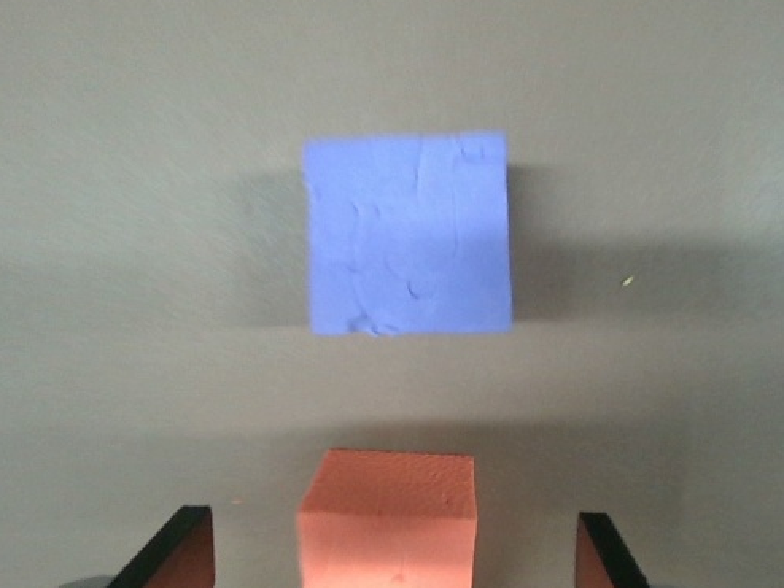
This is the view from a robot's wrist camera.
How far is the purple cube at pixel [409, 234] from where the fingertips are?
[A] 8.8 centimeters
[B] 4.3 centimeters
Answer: [A]
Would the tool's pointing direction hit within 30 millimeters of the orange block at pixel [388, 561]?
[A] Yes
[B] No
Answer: [A]
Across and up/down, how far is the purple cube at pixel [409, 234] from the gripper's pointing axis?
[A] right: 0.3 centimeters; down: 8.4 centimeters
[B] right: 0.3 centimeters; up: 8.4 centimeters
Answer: [B]
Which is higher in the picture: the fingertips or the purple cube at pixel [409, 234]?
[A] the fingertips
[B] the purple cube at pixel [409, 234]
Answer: [B]
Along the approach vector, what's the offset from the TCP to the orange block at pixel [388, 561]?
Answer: 2.7 centimeters
